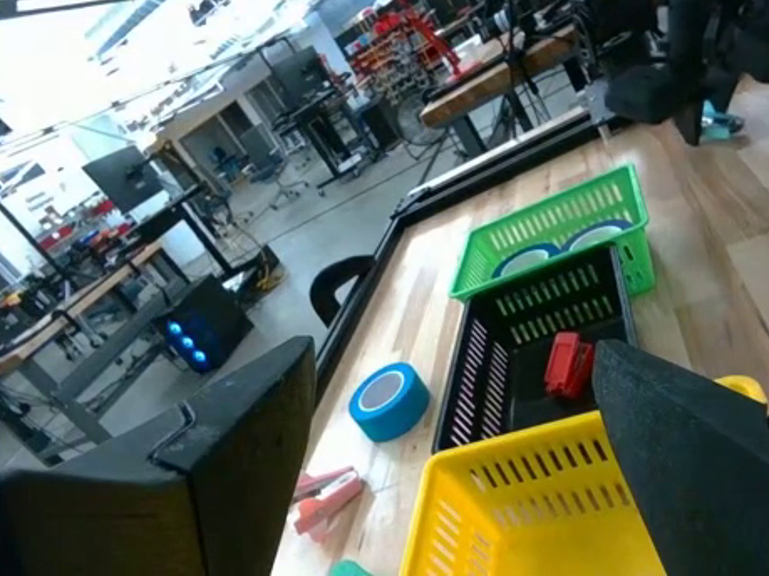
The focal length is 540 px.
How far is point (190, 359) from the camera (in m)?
3.445
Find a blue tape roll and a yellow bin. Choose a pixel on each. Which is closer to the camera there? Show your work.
Blue tape roll: at (391, 401), depth ~ 40.7 cm
Yellow bin: at (525, 508), depth ~ 27.2 cm
Comparison: 27.2 < 40.7
Answer: yellow bin
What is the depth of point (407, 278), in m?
0.655
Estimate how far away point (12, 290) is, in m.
3.310
